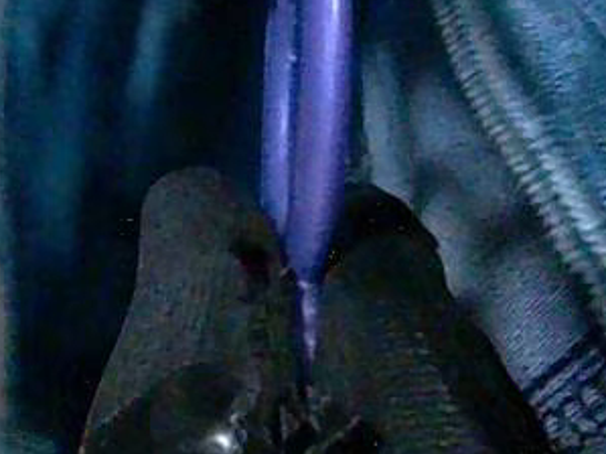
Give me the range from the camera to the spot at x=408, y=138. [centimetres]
10.7
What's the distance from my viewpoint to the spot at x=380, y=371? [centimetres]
6.5
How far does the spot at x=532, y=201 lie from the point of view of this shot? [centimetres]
7.8
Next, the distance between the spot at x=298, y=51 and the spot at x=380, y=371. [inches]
1.3
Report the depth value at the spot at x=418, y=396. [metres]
0.062
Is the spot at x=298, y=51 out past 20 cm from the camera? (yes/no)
No
